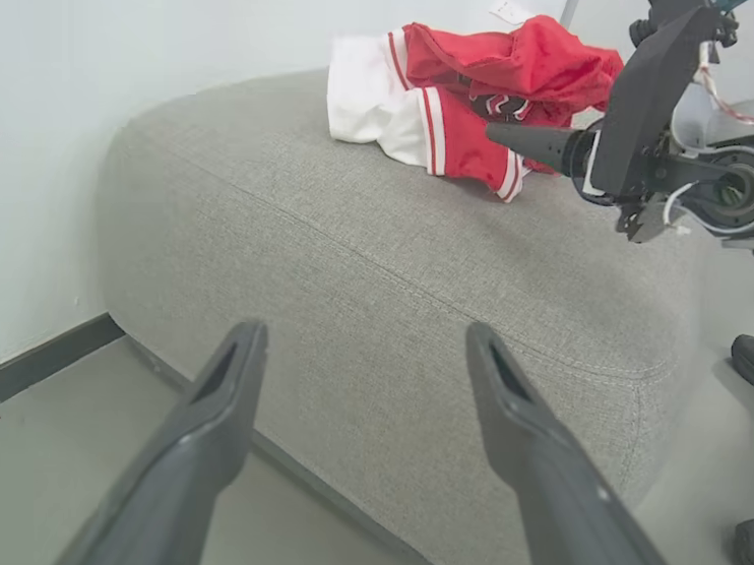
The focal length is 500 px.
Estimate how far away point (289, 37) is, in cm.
65.6
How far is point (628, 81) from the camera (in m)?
0.242
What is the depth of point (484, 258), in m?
0.361
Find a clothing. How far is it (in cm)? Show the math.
Location: (424, 82)
Endpoints: (339, 39), (569, 124)
Size in the image = sqrt((569 - 339)^2 + (124 - 39)^2) = 245 px
Actual size: about 20.1 cm
Distance = focal length * actual size / size in the image = 500 * 20.1 / 245 = 41.0 cm
